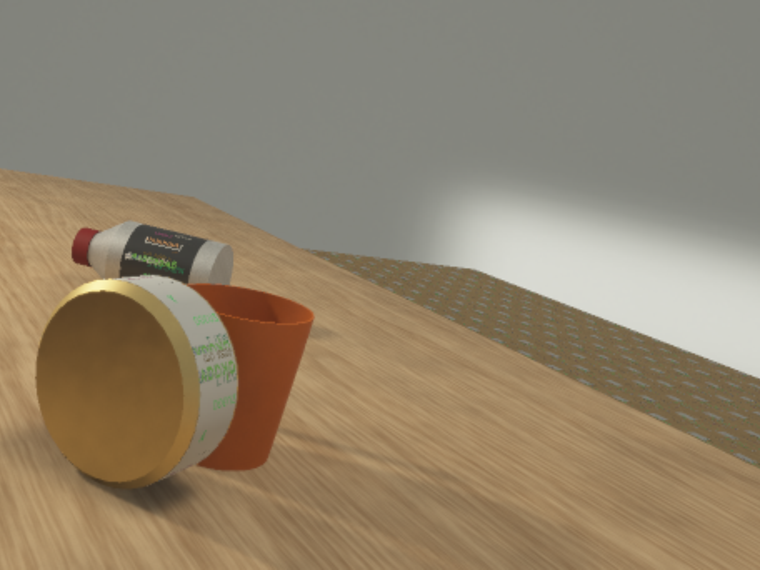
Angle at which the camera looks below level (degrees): 10
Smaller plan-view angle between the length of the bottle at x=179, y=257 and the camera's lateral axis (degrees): 9
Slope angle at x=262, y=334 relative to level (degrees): 85
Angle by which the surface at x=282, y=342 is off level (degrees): 84
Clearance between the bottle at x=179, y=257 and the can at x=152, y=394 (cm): 23.8
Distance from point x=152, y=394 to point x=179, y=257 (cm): 31.0
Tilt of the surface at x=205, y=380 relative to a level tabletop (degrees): 71
